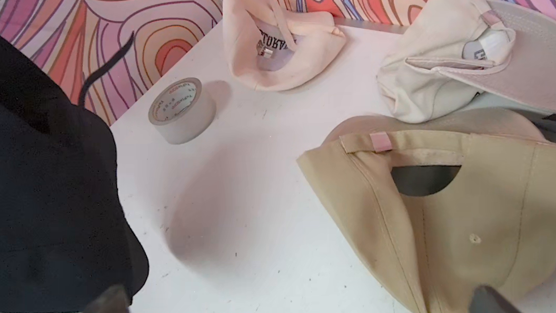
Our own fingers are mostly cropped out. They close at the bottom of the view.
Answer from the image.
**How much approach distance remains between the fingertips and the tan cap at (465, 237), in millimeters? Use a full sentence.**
Depth-wise, along the approach, the tan cap at (465, 237) lies in front of the fingers by 154 millimeters.

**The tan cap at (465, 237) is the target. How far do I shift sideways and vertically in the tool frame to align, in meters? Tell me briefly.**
You'd move 0.132 meters right and 0.135 meters down.

